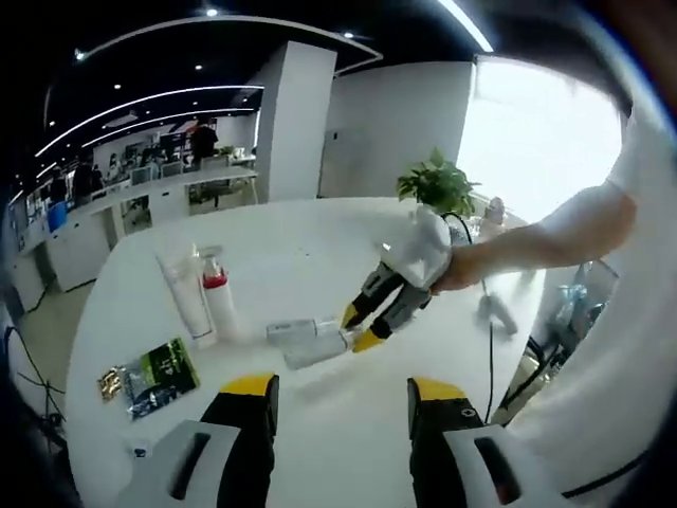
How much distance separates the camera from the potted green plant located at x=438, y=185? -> 83.6 centimetres
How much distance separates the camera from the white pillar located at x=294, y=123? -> 218.9 centimetres
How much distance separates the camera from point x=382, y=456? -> 21.5 centimetres
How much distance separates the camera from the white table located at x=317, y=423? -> 24.9 centimetres
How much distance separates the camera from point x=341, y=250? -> 68.3 centimetres
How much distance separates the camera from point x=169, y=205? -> 166.3 centimetres
